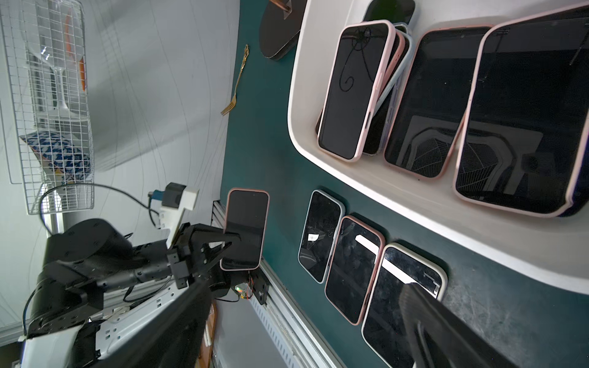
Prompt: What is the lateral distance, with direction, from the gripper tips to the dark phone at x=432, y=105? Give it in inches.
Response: Around 5.9 inches right.

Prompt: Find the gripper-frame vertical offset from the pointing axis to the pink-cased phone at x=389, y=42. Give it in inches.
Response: Move the gripper 4.4 inches up.

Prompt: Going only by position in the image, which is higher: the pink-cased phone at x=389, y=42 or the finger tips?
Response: In the image, the pink-cased phone at x=389, y=42 appears higher than the finger tips.

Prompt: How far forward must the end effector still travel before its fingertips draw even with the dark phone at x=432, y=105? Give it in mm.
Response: The dark phone at x=432, y=105: 188 millimetres.

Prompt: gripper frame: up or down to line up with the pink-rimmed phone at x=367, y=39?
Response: It's up in the gripper's frame.

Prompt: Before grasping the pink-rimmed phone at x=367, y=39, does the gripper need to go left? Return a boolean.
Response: false

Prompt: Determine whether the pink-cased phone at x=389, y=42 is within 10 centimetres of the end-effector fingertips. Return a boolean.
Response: false

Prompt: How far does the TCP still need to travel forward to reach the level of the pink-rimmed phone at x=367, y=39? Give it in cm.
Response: 22.5 centimetres in the pointing direction.

